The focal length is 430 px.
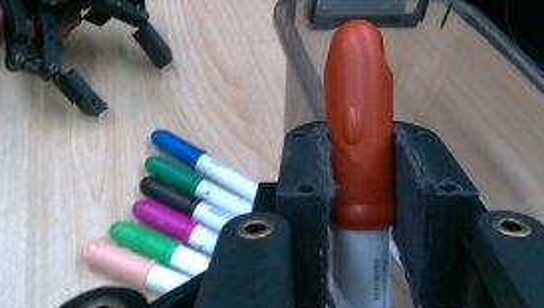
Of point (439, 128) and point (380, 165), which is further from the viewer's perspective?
point (439, 128)

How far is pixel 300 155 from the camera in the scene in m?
0.090

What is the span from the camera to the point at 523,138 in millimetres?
284

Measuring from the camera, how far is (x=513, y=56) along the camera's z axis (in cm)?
27.7

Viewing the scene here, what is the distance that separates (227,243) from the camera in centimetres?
6.9

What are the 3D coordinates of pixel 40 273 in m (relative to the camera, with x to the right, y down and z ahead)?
(-0.139, 0.072, 0.285)

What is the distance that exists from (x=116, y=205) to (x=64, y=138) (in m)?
0.080

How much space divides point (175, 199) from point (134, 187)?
40 mm

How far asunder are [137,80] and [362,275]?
1.165 feet

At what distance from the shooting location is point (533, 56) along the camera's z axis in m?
1.501

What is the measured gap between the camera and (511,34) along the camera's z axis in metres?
1.502

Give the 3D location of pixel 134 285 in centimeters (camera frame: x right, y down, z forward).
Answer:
(-8.1, 7.8, 27.6)

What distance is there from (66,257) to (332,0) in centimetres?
24.4

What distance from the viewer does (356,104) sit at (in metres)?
0.103

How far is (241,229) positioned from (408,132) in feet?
0.162

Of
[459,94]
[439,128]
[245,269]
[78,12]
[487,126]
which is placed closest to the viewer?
[245,269]

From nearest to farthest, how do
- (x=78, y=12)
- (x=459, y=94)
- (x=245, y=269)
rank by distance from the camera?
(x=245, y=269) → (x=459, y=94) → (x=78, y=12)

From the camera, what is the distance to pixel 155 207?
303 mm

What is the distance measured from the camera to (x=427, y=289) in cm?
7.6

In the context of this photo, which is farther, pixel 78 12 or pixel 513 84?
pixel 78 12

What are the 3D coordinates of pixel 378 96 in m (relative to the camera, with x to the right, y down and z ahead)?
(0.026, -0.014, 0.104)

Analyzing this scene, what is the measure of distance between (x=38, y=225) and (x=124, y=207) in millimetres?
52
